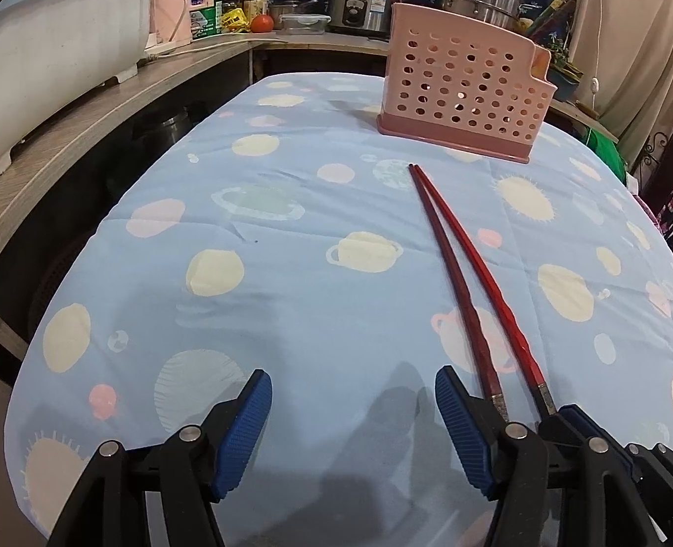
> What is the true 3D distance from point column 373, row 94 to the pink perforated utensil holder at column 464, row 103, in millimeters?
Around 182 millimeters
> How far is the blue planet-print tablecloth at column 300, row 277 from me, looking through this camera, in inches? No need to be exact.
Around 7 inches
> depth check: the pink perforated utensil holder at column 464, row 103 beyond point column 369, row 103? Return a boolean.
False
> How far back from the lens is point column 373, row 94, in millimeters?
Around 394 millimeters
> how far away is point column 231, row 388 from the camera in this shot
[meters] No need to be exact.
Around 0.12 meters
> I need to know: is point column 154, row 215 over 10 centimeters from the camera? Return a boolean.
True
